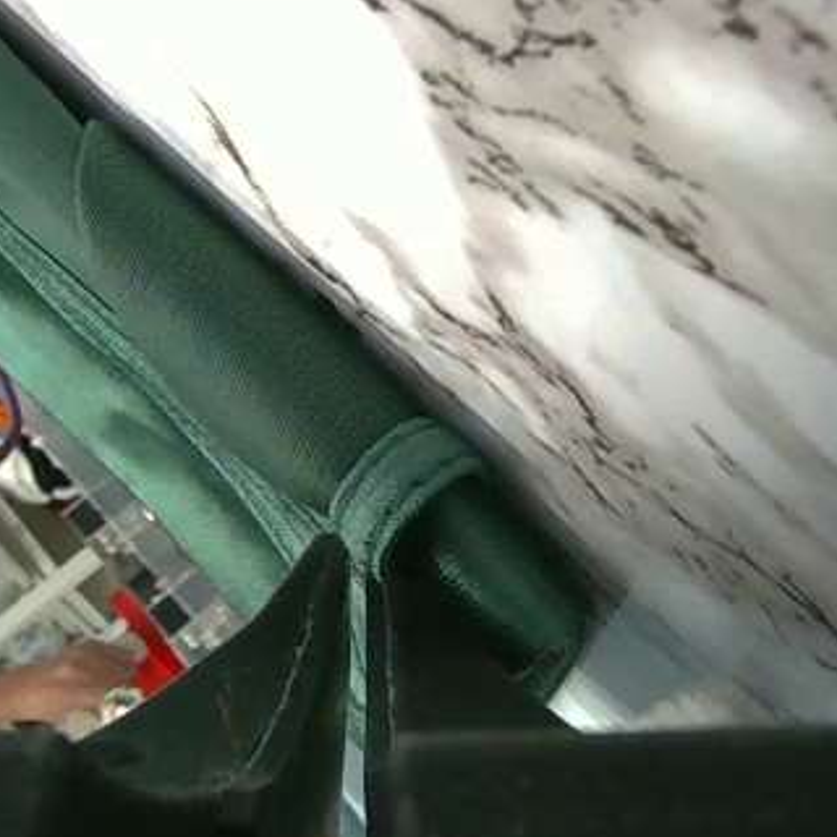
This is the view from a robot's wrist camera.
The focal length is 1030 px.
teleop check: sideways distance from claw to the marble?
right by 2.3 cm
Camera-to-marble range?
about 5.0 cm
